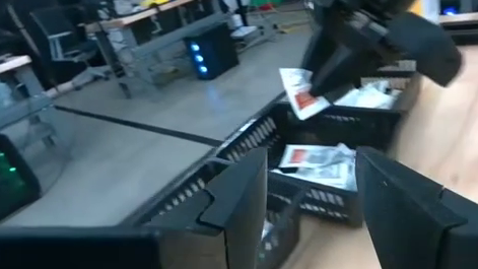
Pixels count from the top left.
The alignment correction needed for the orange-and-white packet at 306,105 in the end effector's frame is 0.8 centimetres right and 3.3 centimetres down.
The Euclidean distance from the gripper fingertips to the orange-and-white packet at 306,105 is 15.3 centimetres.
